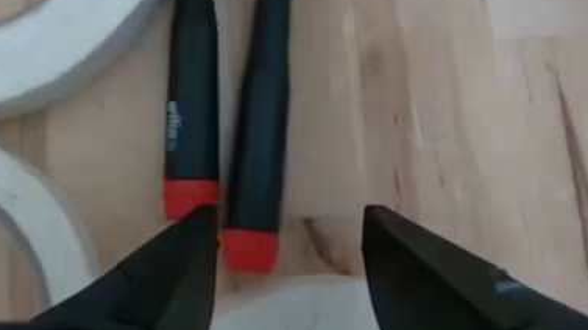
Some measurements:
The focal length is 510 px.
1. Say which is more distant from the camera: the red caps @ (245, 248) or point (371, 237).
the red caps @ (245, 248)
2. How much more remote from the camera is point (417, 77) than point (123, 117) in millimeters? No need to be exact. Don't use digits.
twenty-one millimetres
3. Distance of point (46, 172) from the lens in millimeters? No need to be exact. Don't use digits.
one hundred twenty-five millimetres
